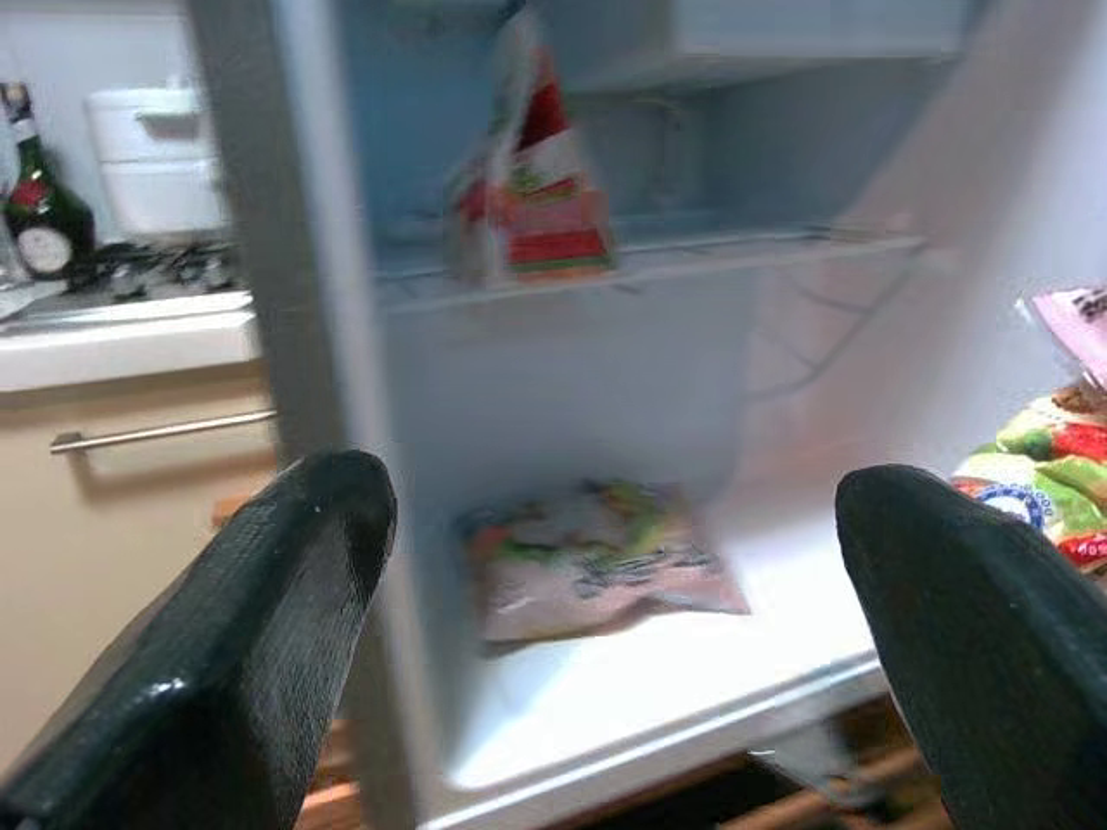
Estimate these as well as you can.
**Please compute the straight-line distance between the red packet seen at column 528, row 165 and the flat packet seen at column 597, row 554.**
Close to 219 millimeters.

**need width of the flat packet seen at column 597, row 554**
It's about 147 millimeters across.

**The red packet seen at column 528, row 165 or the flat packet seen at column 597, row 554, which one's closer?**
That would be the red packet.

